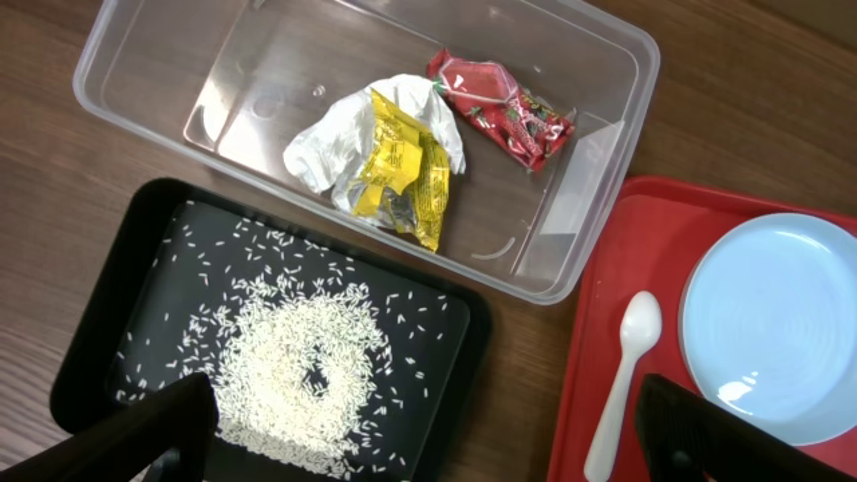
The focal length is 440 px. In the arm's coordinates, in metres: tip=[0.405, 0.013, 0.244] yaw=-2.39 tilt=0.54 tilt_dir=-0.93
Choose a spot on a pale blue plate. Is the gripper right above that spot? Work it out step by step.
Pale blue plate: at (769, 309)
Spot straight below the gripper: (407, 308)
Offset right in the picture: about 0.306 m
Offset up in the picture: about -0.001 m
Picture right, in the arm's axes = (cos(yaw), sin(yaw)) = (cos(-2.39), sin(-2.39)) = (-0.731, -0.683)
Picture up, in the arm's axes = (-sin(yaw), cos(yaw)) = (0.683, -0.731)
Move = offset right * picture right + offset up * picture up = 0.306 * (-0.731, -0.683) + (-0.001) * (0.683, -0.731) = (-0.224, -0.208) m
Goal = tip + move = (0.405, 0.013) + (-0.224, -0.208) = (0.181, -0.195) m
Length of the move = sqrt((-0.224)^2 + (-0.208)^2) = 0.306 m
Lined up (within 0.02 m)? 0.306 >= 0.02, so no
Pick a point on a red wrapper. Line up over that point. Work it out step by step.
Red wrapper: at (477, 86)
Spot straight below the gripper: (407, 308)
Offset right in the picture: about 0.051 m
Offset up in the picture: about 0.170 m
Picture right, in the arm's axes = (cos(yaw), sin(yaw)) = (cos(-2.39), sin(-2.39)) = (-0.731, -0.683)
Picture up, in the arm's axes = (-sin(yaw), cos(yaw)) = (0.683, -0.731)
Move = offset right * picture right + offset up * picture up = 0.051 * (-0.731, -0.683) + 0.170 * (0.683, -0.731) = (0.079, -0.159) m
Goal = tip + move = (0.405, 0.013) + (0.079, -0.159) = (0.484, -0.146) m
Length of the move = sqrt(0.079^2 + (-0.159)^2) = 0.178 m
Already lined up (within 0.02 m)? 0.178 >= 0.02, so no
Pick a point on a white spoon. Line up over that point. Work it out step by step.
White spoon: at (640, 320)
Spot straight below the gripper: (407, 308)
Offset right in the picture: about 0.187 m
Offset up in the picture: about -0.009 m
Picture right, in the arm's axes = (cos(yaw), sin(yaw)) = (cos(-2.39), sin(-2.39)) = (-0.731, -0.683)
Picture up, in the arm's axes = (-sin(yaw), cos(yaw)) = (0.683, -0.731)
Move = offset right * picture right + offset up * picture up = 0.187 * (-0.731, -0.683) + (-0.009) * (0.683, -0.731) = (-0.143, -0.121) m
Goal = tip + move = (0.405, 0.013) + (-0.143, -0.121) = (0.262, -0.108) m
Length of the move = sqrt((-0.143)^2 + (-0.121)^2) = 0.187 m
Already lined up (within 0.02 m)? 0.187 >= 0.02, so no
